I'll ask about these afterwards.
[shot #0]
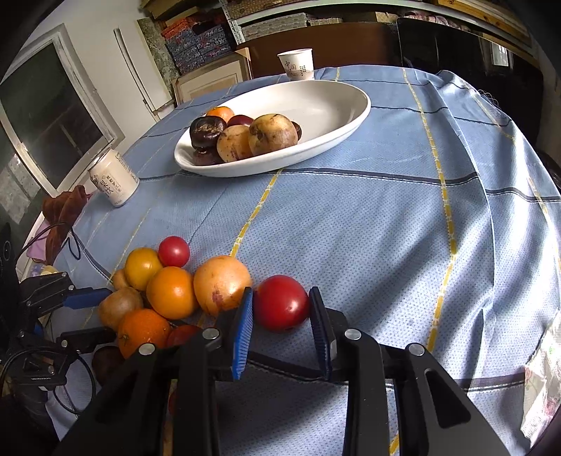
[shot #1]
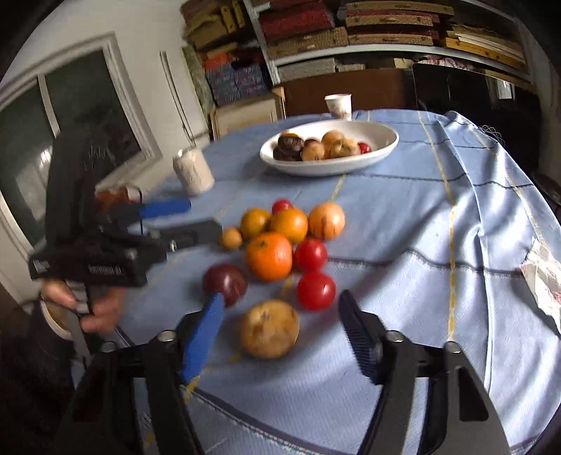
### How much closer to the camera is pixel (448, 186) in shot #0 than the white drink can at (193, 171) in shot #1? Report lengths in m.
0.221 metres

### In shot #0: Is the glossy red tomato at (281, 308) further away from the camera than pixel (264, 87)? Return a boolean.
false

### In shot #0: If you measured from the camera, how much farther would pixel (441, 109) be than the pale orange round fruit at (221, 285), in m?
approximately 0.081 metres

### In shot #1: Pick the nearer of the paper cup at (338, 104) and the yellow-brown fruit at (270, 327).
the yellow-brown fruit

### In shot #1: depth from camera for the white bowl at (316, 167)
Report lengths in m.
approximately 0.282 metres

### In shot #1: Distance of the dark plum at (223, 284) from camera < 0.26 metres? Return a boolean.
true

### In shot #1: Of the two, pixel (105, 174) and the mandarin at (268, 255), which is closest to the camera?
the mandarin at (268, 255)

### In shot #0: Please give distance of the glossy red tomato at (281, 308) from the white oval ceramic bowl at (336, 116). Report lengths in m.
approximately 0.245 metres

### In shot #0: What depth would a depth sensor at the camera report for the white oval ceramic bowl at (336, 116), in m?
approximately 0.240 metres

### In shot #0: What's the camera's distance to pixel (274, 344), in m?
approximately 0.118 metres

